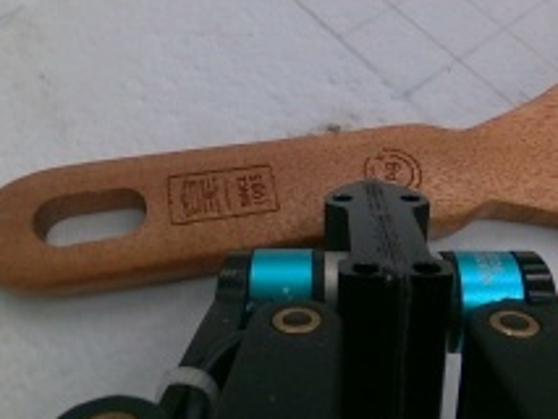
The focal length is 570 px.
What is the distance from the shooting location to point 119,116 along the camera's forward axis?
0.128 metres

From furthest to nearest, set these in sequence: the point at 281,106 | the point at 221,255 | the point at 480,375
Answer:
1. the point at 281,106
2. the point at 221,255
3. the point at 480,375

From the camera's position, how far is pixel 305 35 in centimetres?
14.3

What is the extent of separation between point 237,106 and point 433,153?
1.86 inches

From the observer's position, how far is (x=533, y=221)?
11.5 centimetres

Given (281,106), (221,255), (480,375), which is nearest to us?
(480,375)

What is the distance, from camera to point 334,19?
0.481ft

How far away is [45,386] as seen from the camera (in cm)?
9.9

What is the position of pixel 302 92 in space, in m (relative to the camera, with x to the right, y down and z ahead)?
(0.006, -0.027, 0.134)

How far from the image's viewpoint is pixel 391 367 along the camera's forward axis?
0.073 m

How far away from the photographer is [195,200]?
111 mm

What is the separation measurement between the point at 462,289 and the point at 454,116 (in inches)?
2.75

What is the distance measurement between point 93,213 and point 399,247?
0.066m

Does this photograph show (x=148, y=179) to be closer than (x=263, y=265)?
No

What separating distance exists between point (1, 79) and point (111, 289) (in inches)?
2.28

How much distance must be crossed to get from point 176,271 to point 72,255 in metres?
0.019

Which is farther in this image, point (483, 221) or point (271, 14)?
point (271, 14)

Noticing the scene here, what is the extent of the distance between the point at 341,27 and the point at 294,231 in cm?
7.0

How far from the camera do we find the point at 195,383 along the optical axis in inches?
2.49

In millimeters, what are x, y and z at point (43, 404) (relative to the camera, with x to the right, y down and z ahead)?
(-39, 33, 98)

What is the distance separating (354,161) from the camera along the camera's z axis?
105 mm

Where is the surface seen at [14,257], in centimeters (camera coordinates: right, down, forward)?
(-4.7, 0.9, 10.5)

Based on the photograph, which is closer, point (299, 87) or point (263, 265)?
point (263, 265)
